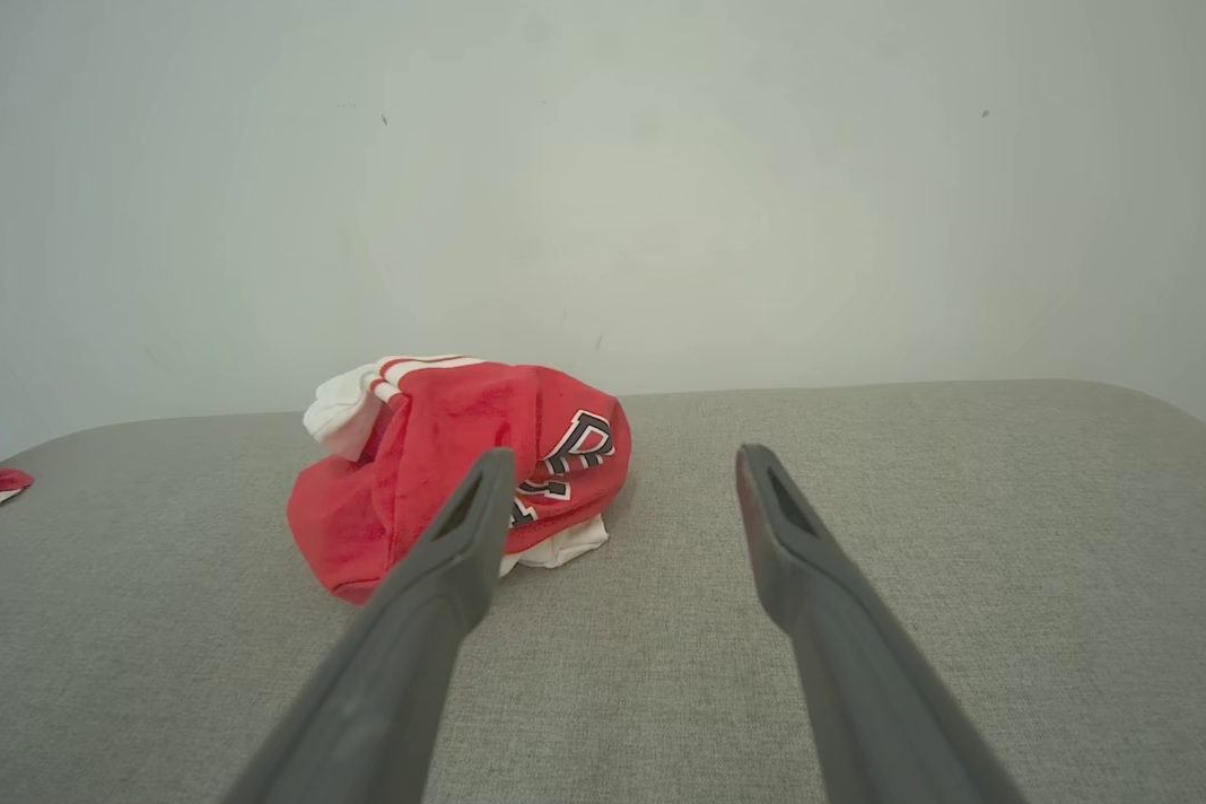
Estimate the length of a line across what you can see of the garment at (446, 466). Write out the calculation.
Physical size ≈ 16.2 cm
Edges: (292, 495), (629, 432)
Size in pixels = √((629 − 292)² + (495 − 432)²) = 343 px
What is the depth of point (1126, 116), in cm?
48.9
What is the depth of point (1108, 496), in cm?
29.6
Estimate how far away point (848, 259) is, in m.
0.568
